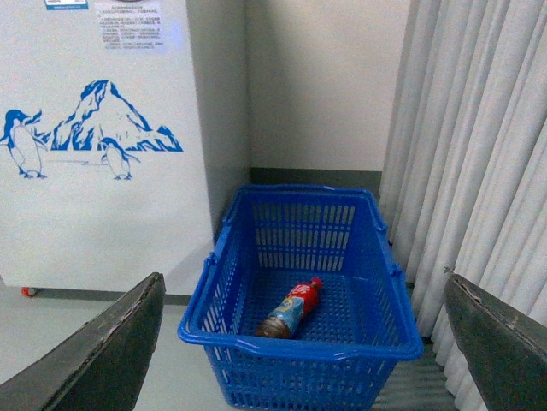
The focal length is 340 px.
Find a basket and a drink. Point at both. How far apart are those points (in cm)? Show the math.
Basket: pixel (287, 235), depth ≈ 85.1 cm
Drink: pixel (282, 321), depth ≈ 69.2 cm
Offset in the image plane ≈ 16.5 cm
Depth offset = 85.1 - 69.2 = 15.9 cm
Total distance = √(offset in the image plane² + depth offset²) = √(16.5² + 15.9²) = 22.9 cm
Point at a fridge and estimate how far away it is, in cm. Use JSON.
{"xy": [124, 145], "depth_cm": 56.6}
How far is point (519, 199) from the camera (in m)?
0.416
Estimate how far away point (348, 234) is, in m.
0.832
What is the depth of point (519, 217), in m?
0.414
